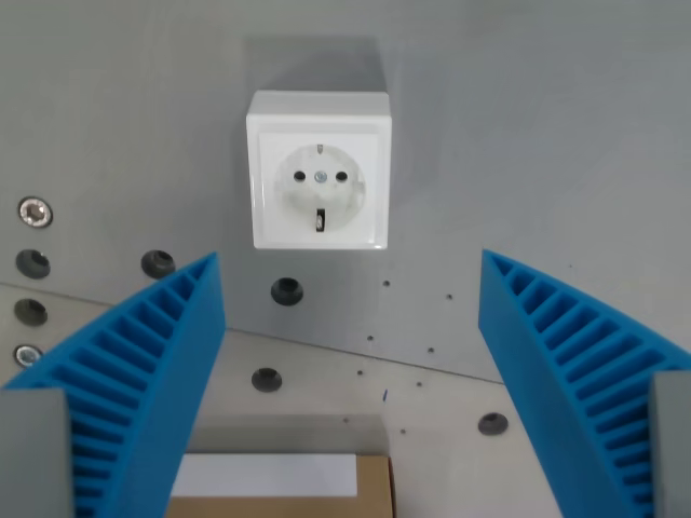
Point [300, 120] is 46 mm above the table.
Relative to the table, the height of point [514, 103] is 0 mm.
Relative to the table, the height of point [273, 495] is 38 mm.
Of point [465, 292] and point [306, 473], point [465, 292] is lower.
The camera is 317 mm above the table.
